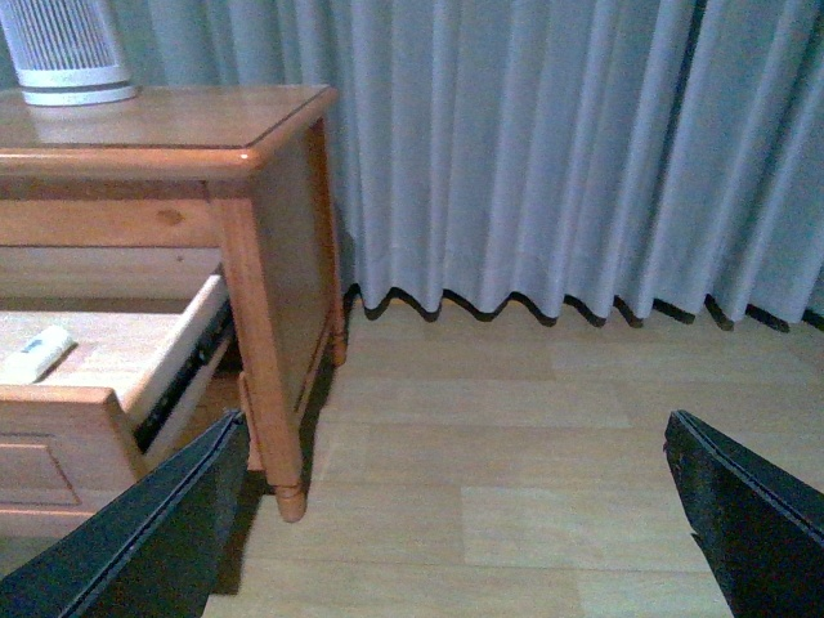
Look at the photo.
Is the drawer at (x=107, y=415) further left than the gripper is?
yes
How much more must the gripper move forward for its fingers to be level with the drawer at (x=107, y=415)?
6.1 inches
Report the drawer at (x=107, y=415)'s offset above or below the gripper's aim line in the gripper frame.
down: 5.2 inches
